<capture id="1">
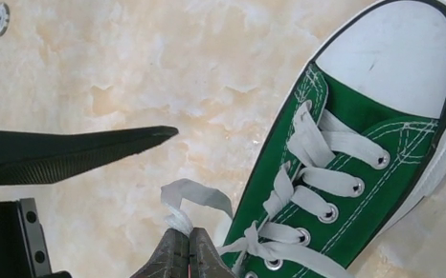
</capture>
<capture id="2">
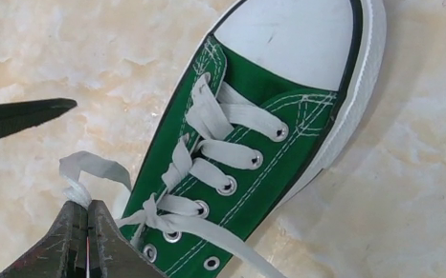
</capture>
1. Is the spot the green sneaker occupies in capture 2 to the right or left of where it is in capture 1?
Left
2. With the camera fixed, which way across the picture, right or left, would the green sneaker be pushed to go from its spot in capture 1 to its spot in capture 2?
Left
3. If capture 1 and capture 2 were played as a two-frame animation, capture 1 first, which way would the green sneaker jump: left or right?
Left
